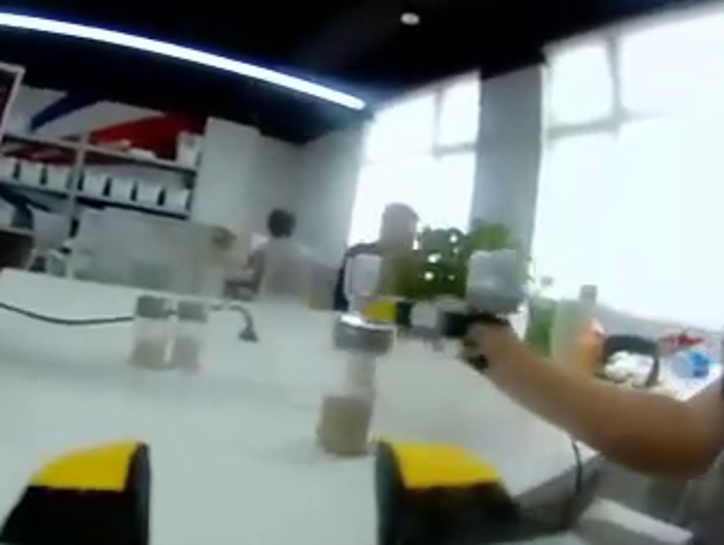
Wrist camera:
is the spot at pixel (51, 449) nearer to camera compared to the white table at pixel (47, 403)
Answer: yes
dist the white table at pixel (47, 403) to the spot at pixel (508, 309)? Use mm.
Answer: ~483 mm
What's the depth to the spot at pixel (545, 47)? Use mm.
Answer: ~2889 mm
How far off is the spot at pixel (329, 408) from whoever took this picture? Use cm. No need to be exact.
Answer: ~41 cm
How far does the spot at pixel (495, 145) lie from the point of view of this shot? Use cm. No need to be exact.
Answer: ~333 cm
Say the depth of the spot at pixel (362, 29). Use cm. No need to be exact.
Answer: ~346 cm
